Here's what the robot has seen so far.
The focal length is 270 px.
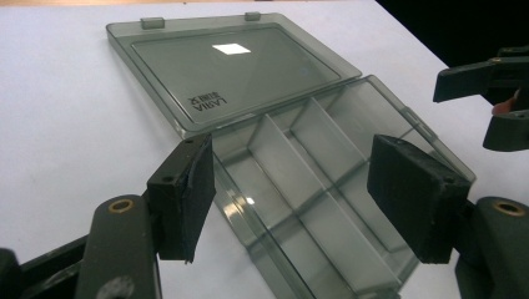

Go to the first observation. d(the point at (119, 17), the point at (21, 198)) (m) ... 0.18
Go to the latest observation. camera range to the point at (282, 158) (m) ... 0.19
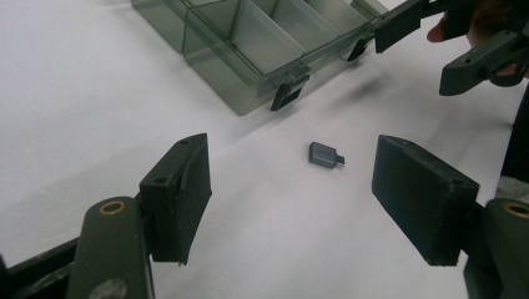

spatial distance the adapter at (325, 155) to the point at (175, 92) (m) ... 0.11
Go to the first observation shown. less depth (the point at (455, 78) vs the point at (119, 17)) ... point at (455, 78)
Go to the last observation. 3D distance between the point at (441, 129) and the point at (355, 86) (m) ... 0.10
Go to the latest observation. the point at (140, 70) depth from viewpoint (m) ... 0.18
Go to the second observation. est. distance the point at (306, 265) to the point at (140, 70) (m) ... 0.16
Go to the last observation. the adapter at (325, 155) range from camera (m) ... 0.19
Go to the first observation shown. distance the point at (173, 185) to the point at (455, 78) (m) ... 0.22
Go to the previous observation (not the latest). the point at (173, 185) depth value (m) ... 0.07
